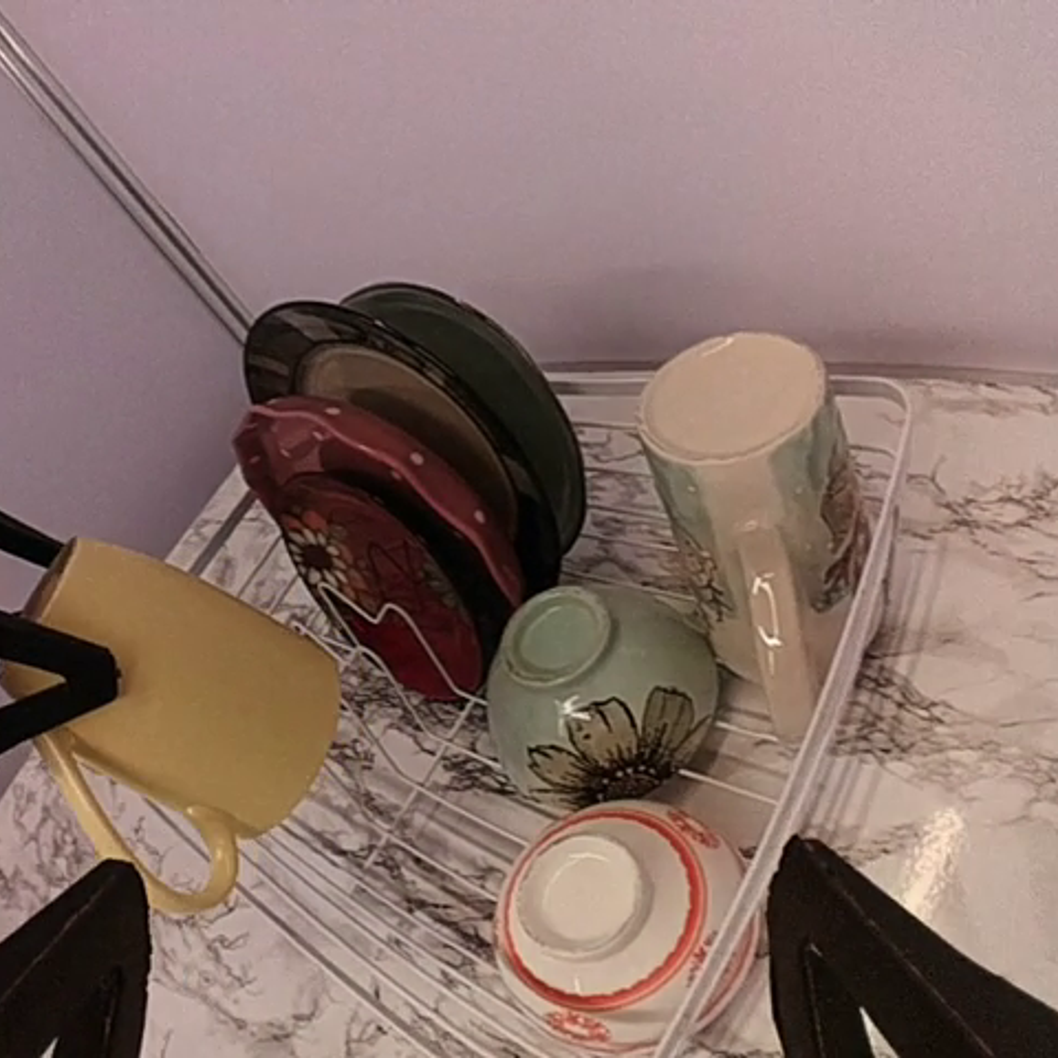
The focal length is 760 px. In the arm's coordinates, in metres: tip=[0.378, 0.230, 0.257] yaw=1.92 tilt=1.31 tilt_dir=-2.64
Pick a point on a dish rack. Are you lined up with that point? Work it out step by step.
Dish rack: at (380, 880)
Spot straight below the gripper: (755, 1039)
Gap right in the image: about -0.188 m
Gap up in the image: about 0.117 m
Image right, in the arm's axes = (cos(yaw), sin(yaw)) = (cos(1.92), sin(1.92)) = (-0.342, 0.940)
Image up, in the arm's axes = (-sin(yaw), cos(yaw)) = (-0.940, -0.342)
Move = gap right * image right + gap up * image up = -0.188 * (-0.342, 0.940) + 0.117 * (-0.940, -0.342) = (-0.046, -0.217) m
Target = tip + move = (0.378, 0.230) + (-0.046, -0.217) = (0.332, 0.013) m
Length of the move = sqrt((-0.046)^2 + (-0.217)^2) = 0.222 m
Lined up (within 0.02 m)? 0.222 >= 0.02, so no
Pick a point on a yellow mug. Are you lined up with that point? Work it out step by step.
Yellow mug: at (217, 728)
Spot straight below the gripper: (755, 1039)
Gap right in the image: about -0.113 m
Gap up in the image: about 0.089 m
Image right, in the arm's axes = (cos(yaw), sin(yaw)) = (cos(1.92), sin(1.92)) = (-0.342, 0.940)
Image up, in the arm's axes = (-sin(yaw), cos(yaw)) = (-0.940, -0.342)
Move = gap right * image right + gap up * image up = -0.113 * (-0.342, 0.940) + 0.089 * (-0.940, -0.342) = (-0.045, -0.137) m
Target = tip + move = (0.378, 0.230) + (-0.045, -0.137) = (0.333, 0.093) m
Length of the move = sqrt((-0.045)^2 + (-0.137)^2) = 0.144 m
Lined up (within 0.02 m)? 0.144 >= 0.02, so no
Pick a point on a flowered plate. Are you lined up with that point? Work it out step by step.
Flowered plate: at (360, 560)
Spot straight below the gripper: (755, 1039)
Gap right in the image: about -0.150 m
Gap up in the image: about 0.275 m
Image right, in the arm's axes = (cos(yaw), sin(yaw)) = (cos(1.92), sin(1.92)) = (-0.342, 0.940)
Image up, in the arm's axes = (-sin(yaw), cos(yaw)) = (-0.940, -0.342)
Move = gap right * image right + gap up * image up = -0.150 * (-0.342, 0.940) + 0.275 * (-0.940, -0.342) = (-0.207, -0.235) m
Target = tip + move = (0.378, 0.230) + (-0.207, -0.235) = (0.171, -0.005) m
Length of the move = sqrt((-0.207)^2 + (-0.235)^2) = 0.313 m
Lined up (within 0.02 m)? 0.313 >= 0.02, so no
